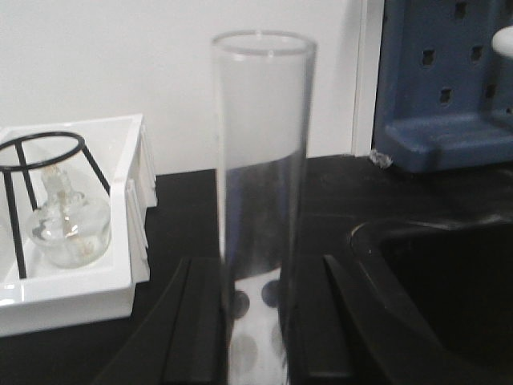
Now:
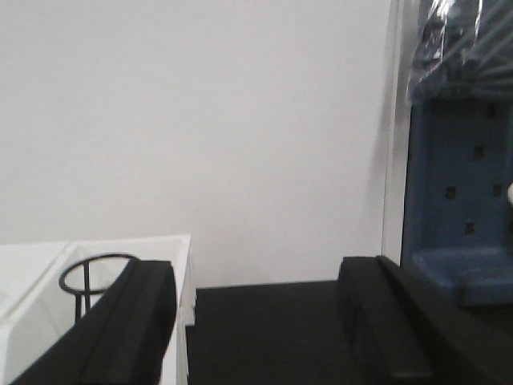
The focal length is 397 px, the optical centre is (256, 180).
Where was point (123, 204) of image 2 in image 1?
[62, 84]
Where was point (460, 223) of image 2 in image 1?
[436, 90]
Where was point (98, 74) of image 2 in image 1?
out of view
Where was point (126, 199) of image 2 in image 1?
[64, 77]
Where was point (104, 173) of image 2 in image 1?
[32, 46]
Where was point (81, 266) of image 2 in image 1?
[12, 146]
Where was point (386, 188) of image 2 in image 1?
[359, 55]
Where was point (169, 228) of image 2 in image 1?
[119, 110]
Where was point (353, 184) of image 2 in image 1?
[323, 52]
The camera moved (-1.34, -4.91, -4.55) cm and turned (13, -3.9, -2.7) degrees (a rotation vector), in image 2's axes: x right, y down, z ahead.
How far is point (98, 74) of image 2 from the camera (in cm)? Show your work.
Match in image 1: out of view, so can't triangulate
Depth ≈ 54.1 cm
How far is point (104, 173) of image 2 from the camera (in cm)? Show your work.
Match in image 1: (32, 46)
Lens distortion: small
With the camera's turn undone = (32, 46) rotated by (-13, 3.9, 2.7) degrees = (80, 135)
Disparity in y = 135 - 173 = -38 px
Pixels from centre = 135 - 180 = -45 px
Depth = (focal length × move down - pixels from centre × move ahead) / disparity = (397 × (-4.91) - (-45) × (-4.55)) / (-38) = (-1949.27 - 204.75) / (-38) = -2154.02 / (-38) = 56.7 cm
